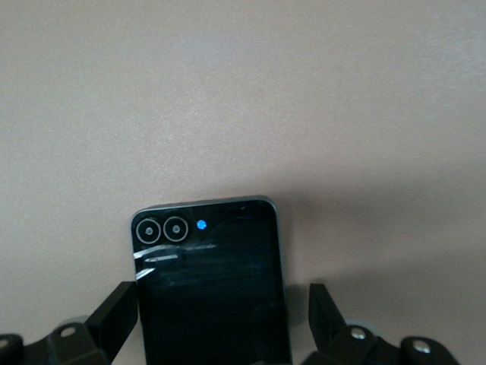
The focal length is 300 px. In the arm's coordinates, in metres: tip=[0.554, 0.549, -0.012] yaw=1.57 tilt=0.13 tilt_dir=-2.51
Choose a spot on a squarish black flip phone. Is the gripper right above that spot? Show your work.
Squarish black flip phone: pixel (209, 281)
Spot straight below the gripper: (225, 290)
Offset right in the picture ≈ -0.003 m
Offset up in the picture ≈ 0.014 m
Picture right, in the arm's axes = (cos(yaw), sin(yaw)) = (cos(1.57), sin(1.57)) = (0.001, 1.000)
Picture up, in the arm's axes = (-sin(yaw), cos(yaw)) = (-1.000, 0.001)
Move = offset right · picture right + offset up · picture up = -0.003 · (0.001, 1.000) + 0.014 · (-1.000, 0.001) = (-0.014, -0.003) m
Target = tip + move = (0.554, 0.549) + (-0.014, -0.003) = (0.540, 0.546) m
Distance to move = √((-0.014)² + (-0.003)²) = 0.014 m
Lined up (within 0.02 m)? 0.014 < 0.02, so yes
